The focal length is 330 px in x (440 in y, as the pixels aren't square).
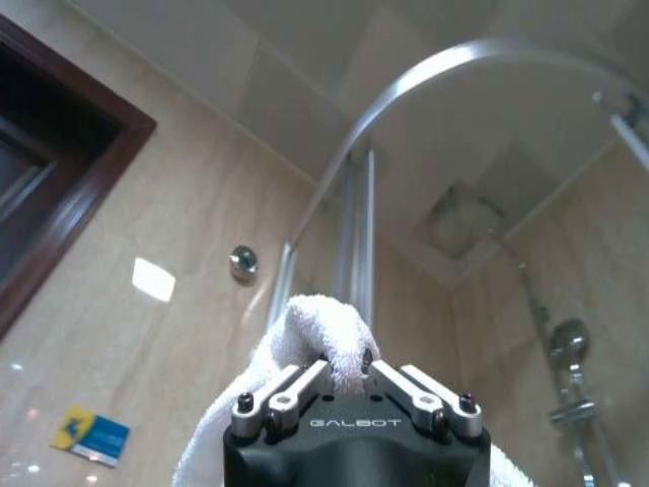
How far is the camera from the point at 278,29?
1183mm

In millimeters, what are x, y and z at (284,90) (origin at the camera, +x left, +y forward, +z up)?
(170, 1285, 462)

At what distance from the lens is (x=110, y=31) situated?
4.043 feet

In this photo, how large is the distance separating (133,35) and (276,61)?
55.4 cm

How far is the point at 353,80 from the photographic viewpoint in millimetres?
1245

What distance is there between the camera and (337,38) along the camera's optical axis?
117.4cm

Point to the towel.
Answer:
[318,319]

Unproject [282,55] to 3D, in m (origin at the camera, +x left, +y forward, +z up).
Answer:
(0.169, 1.221, 0.539)

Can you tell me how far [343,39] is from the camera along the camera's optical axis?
3.857 feet

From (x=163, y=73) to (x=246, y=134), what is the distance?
0.36m

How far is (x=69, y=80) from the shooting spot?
1.06 m

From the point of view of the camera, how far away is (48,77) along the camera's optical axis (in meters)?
1.04

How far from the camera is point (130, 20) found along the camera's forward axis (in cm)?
122.1
